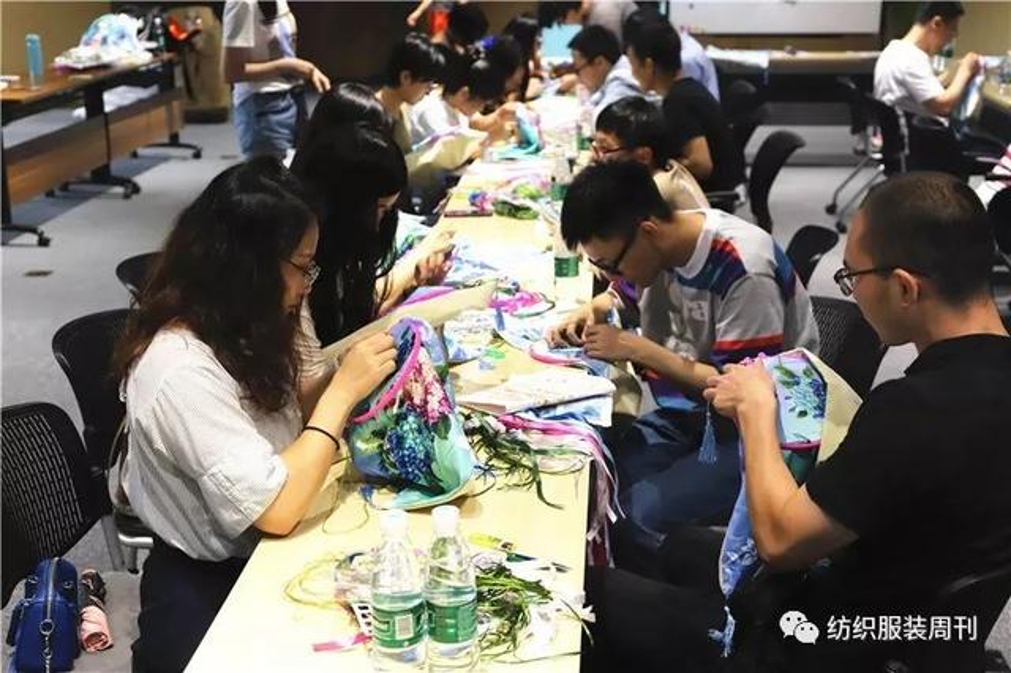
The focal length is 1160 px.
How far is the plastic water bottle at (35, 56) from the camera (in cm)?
702.3
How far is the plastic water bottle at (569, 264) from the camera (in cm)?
339.5
